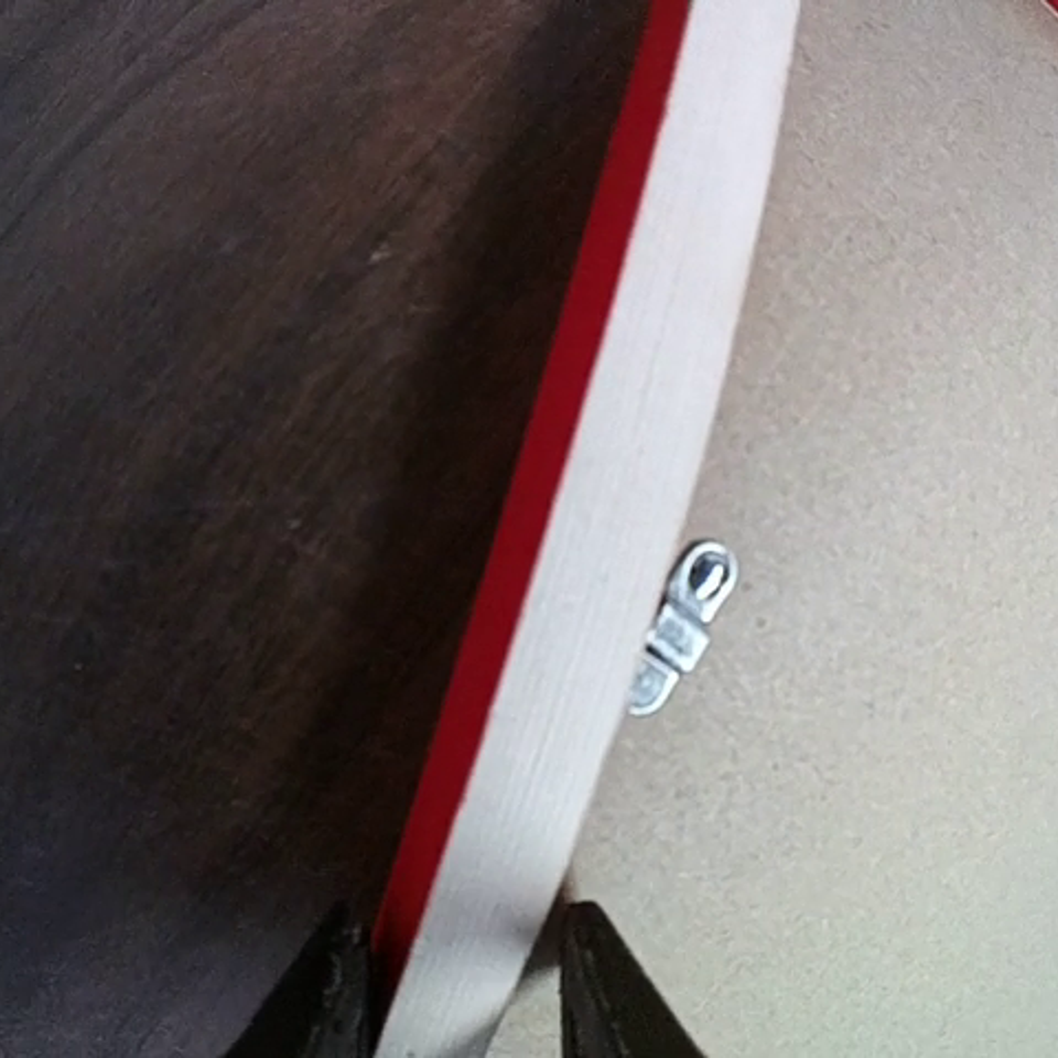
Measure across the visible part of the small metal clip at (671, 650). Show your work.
Actual size: about 2.4 cm
Opposite edges: (643, 714), (719, 543)
Size in the image = sqrt((719 - 643)^2 + (714 - 543)^2) = 187 px
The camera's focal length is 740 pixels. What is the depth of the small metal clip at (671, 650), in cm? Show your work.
Depth = focal length * actual size / size in the image = 740 * 2.4 / 187 = 9.5 cm
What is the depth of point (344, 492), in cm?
9.2
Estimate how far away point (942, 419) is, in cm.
9.5
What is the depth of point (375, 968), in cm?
8.8
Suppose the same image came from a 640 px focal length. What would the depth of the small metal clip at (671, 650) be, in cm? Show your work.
Depth = focal length * actual size / size in the image = 640 * 2.4 / 187 = 8.2 cm
